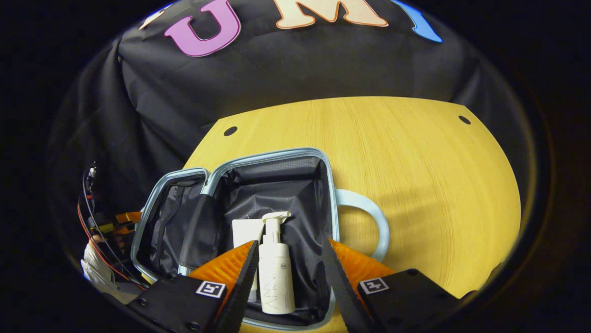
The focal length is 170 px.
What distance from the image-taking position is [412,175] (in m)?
0.278

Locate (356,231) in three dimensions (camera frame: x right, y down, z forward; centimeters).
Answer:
(10.4, 12.2, 24.1)

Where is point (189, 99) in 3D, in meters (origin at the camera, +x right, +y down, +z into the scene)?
(-0.452, -0.341, 0.539)

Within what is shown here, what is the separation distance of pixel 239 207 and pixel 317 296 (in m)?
0.234

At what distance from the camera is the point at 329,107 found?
1.721ft

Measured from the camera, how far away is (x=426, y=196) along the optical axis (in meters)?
0.238

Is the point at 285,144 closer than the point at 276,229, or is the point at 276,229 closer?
the point at 276,229

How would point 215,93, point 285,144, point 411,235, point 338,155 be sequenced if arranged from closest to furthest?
point 411,235 → point 338,155 → point 285,144 → point 215,93

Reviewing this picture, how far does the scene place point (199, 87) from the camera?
52.0 cm

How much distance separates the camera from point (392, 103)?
478mm

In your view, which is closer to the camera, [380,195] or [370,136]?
[380,195]

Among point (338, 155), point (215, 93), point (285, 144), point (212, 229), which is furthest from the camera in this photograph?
point (215, 93)

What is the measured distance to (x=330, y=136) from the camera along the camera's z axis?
0.419 m

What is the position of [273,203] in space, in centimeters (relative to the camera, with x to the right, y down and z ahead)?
(-4.1, 7.7, 29.2)

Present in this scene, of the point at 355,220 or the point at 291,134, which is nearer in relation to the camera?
the point at 355,220

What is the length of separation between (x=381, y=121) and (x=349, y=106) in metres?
0.140

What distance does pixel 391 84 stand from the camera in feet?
1.536

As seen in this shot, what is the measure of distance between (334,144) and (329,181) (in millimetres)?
197

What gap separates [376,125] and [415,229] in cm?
32.7

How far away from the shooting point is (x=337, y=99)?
1.834 ft

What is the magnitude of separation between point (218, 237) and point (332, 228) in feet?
0.684

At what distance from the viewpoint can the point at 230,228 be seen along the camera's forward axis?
27.5 centimetres

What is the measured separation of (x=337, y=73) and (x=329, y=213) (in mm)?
534
